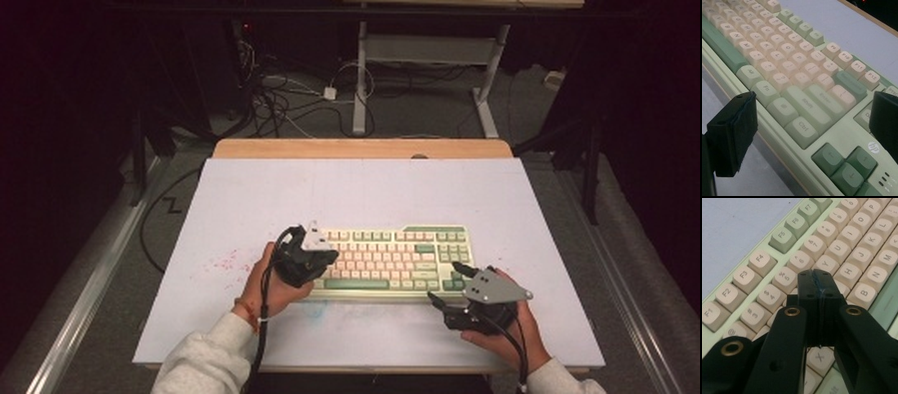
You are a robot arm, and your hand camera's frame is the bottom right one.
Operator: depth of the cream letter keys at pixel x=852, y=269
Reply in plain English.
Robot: I'd say 0.140 m.
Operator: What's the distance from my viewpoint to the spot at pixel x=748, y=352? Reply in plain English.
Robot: Somewhere near 0.061 m.
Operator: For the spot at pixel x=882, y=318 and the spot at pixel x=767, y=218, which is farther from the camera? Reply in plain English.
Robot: It would be the spot at pixel x=767, y=218.
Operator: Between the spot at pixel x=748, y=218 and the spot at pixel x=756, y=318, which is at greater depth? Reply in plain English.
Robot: The spot at pixel x=748, y=218, it's more distant.
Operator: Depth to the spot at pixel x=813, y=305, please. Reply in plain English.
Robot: It's 0.084 m away.
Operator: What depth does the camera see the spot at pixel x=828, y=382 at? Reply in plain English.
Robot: Around 0.112 m.
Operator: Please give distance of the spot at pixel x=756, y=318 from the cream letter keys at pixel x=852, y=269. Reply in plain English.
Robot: My estimate is 0.083 m.
